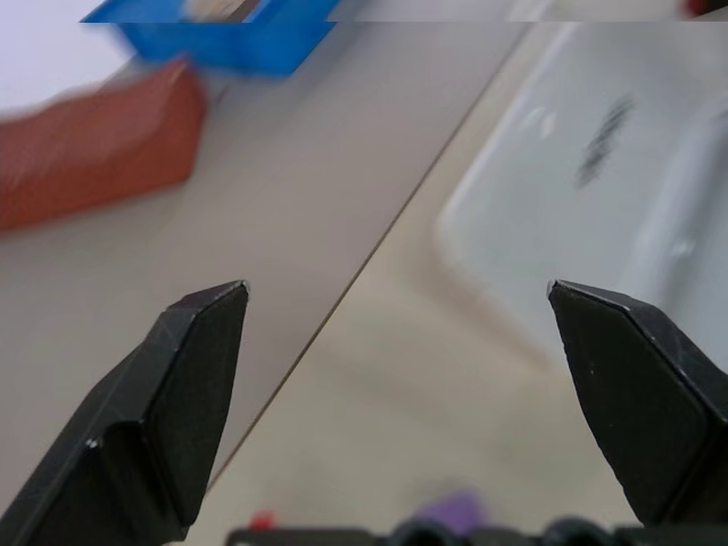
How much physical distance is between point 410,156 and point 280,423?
0.608ft

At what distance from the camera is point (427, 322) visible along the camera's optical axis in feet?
0.74

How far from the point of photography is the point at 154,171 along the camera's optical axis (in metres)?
0.33

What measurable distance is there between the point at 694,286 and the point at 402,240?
14.2 cm

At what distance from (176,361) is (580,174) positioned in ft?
0.63

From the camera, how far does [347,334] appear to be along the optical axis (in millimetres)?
238

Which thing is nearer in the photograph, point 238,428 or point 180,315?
point 180,315

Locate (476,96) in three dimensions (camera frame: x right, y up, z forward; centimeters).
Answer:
(8.0, 12.5, 31.4)

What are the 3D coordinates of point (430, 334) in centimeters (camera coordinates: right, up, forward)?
(3.3, -3.0, 22.2)

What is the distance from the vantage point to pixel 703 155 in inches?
8.94

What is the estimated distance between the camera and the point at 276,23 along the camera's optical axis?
1.171ft

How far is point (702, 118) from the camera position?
9.49 inches

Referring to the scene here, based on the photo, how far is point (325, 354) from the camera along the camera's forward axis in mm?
236

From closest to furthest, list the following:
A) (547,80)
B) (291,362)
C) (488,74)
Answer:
(547,80) < (291,362) < (488,74)

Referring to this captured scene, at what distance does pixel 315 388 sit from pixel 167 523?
0.16m

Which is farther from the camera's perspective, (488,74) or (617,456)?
(488,74)

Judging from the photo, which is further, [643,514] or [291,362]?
[291,362]

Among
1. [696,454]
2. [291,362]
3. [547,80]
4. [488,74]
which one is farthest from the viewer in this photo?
[488,74]

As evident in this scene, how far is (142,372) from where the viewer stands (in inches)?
2.53

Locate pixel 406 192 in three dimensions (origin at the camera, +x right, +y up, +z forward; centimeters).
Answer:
(2.8, 5.1, 28.2)

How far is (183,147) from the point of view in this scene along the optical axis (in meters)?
0.35

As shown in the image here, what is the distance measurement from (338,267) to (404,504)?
13.2 cm

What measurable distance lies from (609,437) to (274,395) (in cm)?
17.8
